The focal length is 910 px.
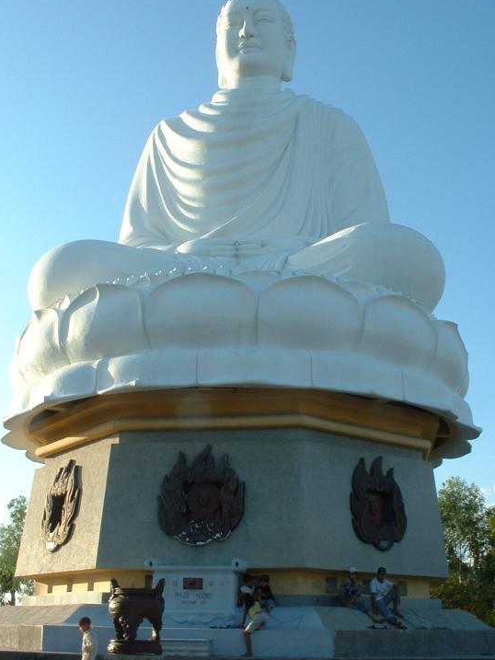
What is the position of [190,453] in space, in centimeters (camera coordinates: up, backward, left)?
(-140, -1033, 64)

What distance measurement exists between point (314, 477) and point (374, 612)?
1556 mm

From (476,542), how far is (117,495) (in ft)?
73.7

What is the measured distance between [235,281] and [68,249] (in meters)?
2.44

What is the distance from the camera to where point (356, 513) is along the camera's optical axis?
10.4 meters

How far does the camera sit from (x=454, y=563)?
29.6 metres

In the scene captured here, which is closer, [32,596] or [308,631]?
[308,631]

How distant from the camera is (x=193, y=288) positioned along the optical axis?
10.2 metres

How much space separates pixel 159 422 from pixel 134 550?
1.46 meters

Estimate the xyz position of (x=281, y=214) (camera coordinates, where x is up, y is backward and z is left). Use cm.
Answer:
(167, -1315, -48)

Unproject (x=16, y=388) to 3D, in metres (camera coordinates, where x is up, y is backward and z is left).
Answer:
(-0.76, -11.72, 2.98)

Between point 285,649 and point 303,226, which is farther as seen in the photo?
point 303,226

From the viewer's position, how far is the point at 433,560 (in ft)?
36.7

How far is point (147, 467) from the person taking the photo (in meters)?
10.3

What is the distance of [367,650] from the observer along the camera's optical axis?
332 inches

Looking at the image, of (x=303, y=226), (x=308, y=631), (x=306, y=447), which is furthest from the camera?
(x=303, y=226)

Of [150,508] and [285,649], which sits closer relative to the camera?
[285,649]

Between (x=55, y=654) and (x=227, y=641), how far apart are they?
1.60m

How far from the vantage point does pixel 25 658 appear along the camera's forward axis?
8263 millimetres

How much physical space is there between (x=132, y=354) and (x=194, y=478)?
154 cm

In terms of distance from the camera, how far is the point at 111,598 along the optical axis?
720cm

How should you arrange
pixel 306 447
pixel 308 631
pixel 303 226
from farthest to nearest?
pixel 303 226 > pixel 306 447 > pixel 308 631

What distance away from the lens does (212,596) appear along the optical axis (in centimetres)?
948
